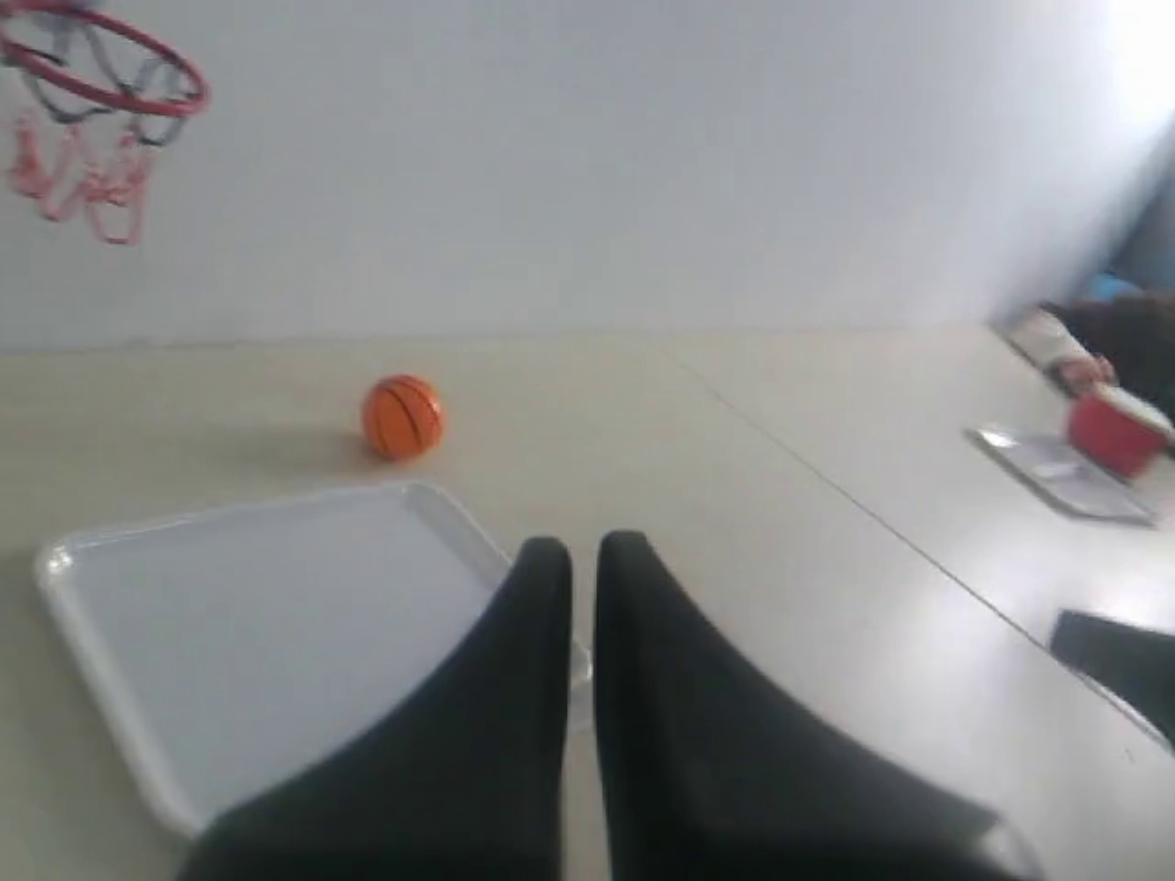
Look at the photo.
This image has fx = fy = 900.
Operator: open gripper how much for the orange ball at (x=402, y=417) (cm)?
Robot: My estimate is 5.7 cm.
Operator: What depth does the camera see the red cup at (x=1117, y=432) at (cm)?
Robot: Roughly 135.4 cm.
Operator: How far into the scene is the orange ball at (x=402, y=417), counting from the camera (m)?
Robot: Depth: 0.640 m.
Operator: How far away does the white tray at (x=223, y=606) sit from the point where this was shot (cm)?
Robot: About 48.4 cm from the camera.
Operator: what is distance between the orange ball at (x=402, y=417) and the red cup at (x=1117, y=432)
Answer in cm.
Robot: roughly 116.5 cm
